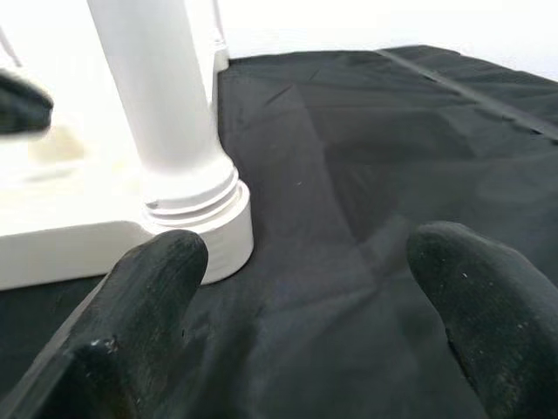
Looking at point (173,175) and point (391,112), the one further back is point (391,112).
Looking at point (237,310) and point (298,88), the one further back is point (298,88).
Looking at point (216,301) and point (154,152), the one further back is point (216,301).
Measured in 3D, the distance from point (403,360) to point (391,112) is 0.266 meters.
